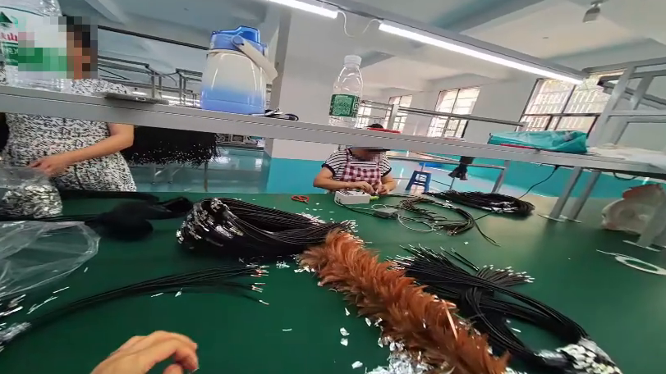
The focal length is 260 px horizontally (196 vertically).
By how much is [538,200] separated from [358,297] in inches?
73.78

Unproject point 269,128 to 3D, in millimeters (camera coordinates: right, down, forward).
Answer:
(-112, -137, 439)

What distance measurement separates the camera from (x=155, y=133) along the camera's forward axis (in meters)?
1.56

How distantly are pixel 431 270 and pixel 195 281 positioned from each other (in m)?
0.57

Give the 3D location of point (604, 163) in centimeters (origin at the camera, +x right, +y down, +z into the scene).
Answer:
(86.9, -10.3, 84.7)

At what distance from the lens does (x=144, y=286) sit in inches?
20.66

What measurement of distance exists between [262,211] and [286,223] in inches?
3.74

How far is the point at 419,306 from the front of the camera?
48.4 cm

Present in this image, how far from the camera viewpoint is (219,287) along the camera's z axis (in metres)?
0.55

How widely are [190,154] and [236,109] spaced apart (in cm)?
160.5

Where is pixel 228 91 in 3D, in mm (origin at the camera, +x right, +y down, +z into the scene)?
(-191, -232, 449)

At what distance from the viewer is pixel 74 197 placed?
1.39m

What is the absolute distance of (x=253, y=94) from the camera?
46.6 centimetres

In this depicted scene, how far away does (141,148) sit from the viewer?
170.4 centimetres

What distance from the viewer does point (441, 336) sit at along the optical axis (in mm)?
438

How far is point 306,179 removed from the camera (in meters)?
2.57
